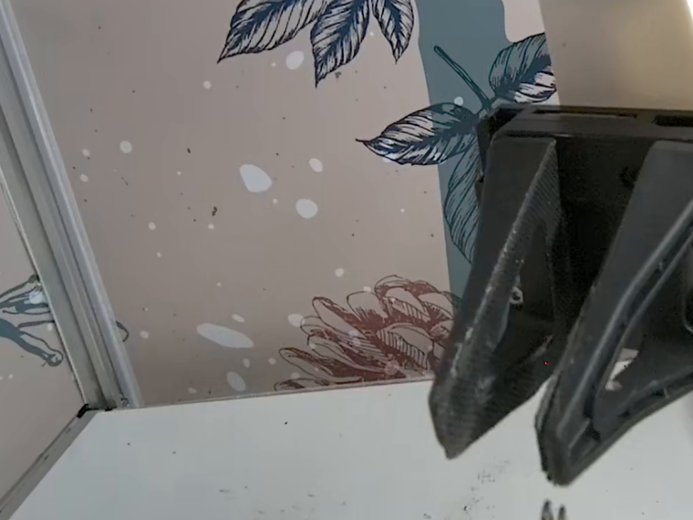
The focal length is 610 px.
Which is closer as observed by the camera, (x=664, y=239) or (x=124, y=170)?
(x=664, y=239)

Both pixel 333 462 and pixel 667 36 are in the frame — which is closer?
pixel 667 36

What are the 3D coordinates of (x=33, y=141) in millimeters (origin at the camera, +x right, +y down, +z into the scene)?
(-305, -119, 779)

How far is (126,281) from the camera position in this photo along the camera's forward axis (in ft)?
2.793

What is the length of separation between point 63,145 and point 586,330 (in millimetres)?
758

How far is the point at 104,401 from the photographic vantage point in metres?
0.897

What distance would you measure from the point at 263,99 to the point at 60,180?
0.795ft

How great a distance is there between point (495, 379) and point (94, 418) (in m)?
0.758

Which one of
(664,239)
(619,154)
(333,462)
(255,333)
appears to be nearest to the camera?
(664,239)

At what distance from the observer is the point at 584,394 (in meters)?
0.116

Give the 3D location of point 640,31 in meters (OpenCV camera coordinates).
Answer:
(0.076, -0.057, 0.146)

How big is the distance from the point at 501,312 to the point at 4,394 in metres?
0.747

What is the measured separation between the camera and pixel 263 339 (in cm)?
84.8

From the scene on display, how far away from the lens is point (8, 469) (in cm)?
78.1

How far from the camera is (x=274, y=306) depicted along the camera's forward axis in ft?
2.698

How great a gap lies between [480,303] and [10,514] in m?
0.717

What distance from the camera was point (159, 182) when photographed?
782 mm

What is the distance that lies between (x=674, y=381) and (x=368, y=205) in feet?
1.984

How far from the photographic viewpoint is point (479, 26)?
2.034ft

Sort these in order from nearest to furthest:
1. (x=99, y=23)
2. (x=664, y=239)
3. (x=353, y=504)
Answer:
1. (x=664, y=239)
2. (x=353, y=504)
3. (x=99, y=23)

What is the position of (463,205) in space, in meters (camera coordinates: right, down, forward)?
(0.136, -0.059, 0.712)

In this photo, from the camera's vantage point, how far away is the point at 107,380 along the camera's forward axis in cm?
87.6
